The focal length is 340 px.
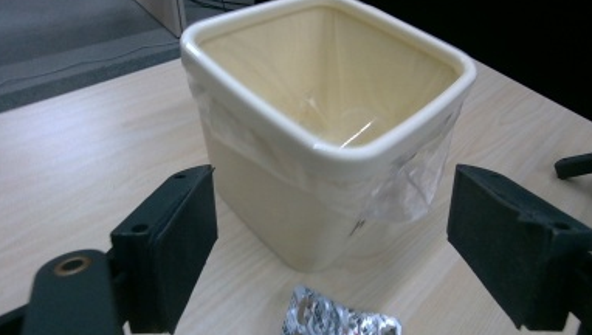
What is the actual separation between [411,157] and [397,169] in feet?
0.043

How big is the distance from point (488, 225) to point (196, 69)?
7.06 inches

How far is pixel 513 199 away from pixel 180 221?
7.7cm

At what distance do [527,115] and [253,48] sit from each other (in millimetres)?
398

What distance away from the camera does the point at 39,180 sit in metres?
0.310

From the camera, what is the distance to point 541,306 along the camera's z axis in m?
0.067

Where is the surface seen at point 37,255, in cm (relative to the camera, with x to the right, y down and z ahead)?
(-19.8, 6.7, 26.5)

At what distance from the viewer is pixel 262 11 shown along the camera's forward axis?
0.835 feet

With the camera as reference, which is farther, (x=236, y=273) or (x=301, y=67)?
(x=301, y=67)

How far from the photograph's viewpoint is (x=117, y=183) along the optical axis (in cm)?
31.5

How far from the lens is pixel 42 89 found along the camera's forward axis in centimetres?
139.4

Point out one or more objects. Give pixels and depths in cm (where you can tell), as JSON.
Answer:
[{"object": "bin", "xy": [321, 132]}, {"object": "wrapper", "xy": [340, 329], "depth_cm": 24.2}]

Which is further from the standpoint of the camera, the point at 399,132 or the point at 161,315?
the point at 399,132

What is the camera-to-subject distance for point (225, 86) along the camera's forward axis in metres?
0.187

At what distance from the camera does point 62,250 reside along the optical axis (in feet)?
0.884

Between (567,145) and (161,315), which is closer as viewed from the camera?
(161,315)

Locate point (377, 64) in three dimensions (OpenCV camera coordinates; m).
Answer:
(0.071, -0.089, 0.286)

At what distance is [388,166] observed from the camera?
0.182 m
